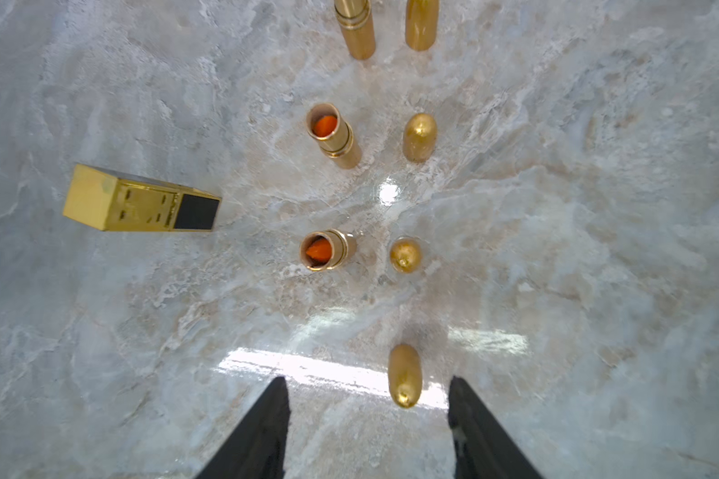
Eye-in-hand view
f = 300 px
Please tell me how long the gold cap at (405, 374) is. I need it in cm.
3.6 cm.

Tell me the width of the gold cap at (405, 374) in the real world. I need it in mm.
18 mm.

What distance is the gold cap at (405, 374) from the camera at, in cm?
15.5 cm.

